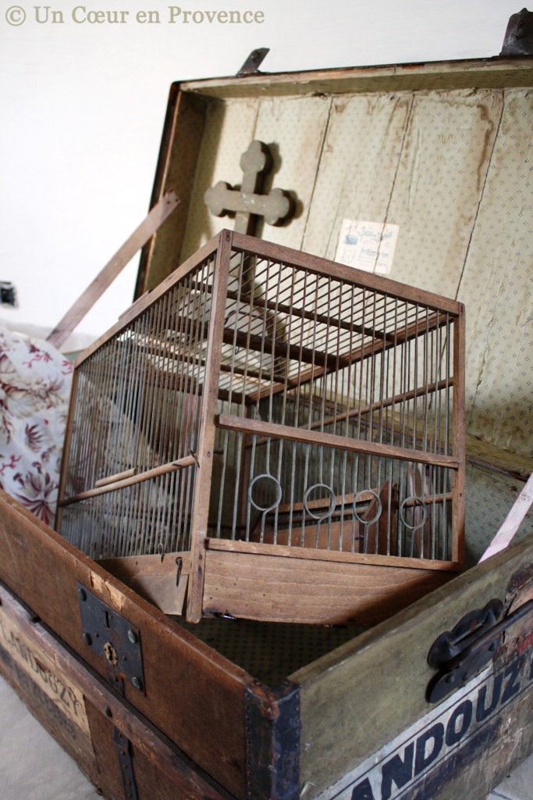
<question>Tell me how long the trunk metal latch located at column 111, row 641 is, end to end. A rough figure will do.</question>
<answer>11 cm.</answer>
